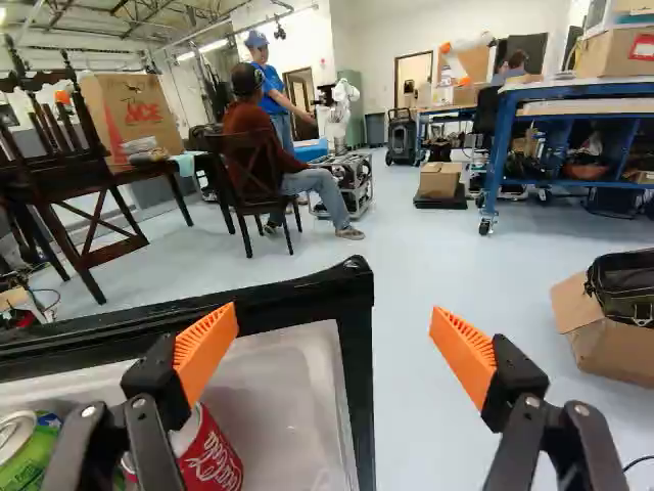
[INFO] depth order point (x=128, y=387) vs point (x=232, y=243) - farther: point (x=232, y=243)
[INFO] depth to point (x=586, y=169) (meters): 1.57
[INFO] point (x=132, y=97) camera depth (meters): 1.82
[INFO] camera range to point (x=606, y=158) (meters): 1.63
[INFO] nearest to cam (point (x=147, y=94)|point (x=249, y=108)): point (x=249, y=108)
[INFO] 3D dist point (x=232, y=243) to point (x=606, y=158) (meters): 2.99
